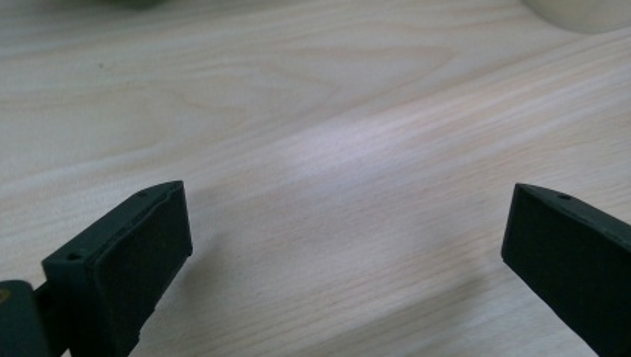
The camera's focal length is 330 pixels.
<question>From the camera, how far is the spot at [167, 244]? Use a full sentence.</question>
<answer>From the viewpoint of this photo, the spot at [167, 244] is 3.0 inches away.</answer>
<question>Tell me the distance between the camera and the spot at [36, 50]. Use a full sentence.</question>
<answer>Seen from the camera, the spot at [36, 50] lies at a depth of 5.3 inches.</answer>
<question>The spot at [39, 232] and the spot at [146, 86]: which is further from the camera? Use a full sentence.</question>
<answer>Looking at the spot at [39, 232] and the spot at [146, 86], the one further back is the spot at [146, 86].</answer>
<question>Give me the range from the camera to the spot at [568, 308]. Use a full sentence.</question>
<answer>Relative to the camera, the spot at [568, 308] sits at a depth of 2.7 inches.</answer>
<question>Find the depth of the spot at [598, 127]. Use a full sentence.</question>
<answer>The spot at [598, 127] appears at a camera distance of 5.2 inches.</answer>
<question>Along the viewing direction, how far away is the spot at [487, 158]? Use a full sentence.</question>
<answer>Relative to the camera, the spot at [487, 158] sits at a depth of 4.8 inches.</answer>
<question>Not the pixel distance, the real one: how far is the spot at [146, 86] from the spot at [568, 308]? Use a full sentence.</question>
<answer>distance from the spot at [146, 86] to the spot at [568, 308] is roughly 5.9 inches</answer>
